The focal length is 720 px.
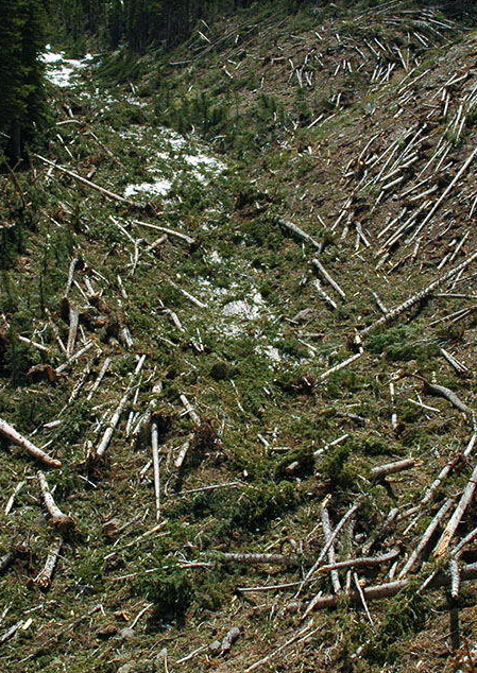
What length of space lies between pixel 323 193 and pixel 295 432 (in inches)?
660

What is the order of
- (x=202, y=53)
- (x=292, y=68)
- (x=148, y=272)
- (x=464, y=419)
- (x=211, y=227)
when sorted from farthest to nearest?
(x=202, y=53) → (x=292, y=68) → (x=211, y=227) → (x=148, y=272) → (x=464, y=419)

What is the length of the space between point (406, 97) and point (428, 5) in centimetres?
2700

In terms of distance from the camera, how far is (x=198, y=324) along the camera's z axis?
70.6 feet

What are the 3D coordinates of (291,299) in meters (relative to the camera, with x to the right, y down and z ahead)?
(1.72, -1.26, 24.16)

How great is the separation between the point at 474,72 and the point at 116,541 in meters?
26.4

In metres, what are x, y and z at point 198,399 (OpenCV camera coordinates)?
(-0.98, 1.44, 17.39)

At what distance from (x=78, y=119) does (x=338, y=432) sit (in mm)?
29554

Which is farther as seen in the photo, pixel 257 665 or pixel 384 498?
pixel 384 498

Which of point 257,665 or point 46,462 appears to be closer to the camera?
point 257,665

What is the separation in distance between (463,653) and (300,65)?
46.0 meters

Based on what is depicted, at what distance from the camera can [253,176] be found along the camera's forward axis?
3632 centimetres

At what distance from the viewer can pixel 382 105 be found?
1386 inches

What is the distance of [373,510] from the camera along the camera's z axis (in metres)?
12.7

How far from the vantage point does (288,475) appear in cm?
1466

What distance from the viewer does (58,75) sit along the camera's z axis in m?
64.4

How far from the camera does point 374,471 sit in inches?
550

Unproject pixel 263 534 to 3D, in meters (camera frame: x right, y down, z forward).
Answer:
(0.41, 3.41, 13.34)

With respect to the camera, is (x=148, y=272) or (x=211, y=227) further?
(x=211, y=227)

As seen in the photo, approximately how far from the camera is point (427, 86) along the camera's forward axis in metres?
33.5

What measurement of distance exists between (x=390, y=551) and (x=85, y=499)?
6078mm

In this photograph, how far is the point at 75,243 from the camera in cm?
2389

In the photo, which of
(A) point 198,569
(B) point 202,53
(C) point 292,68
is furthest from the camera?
(B) point 202,53
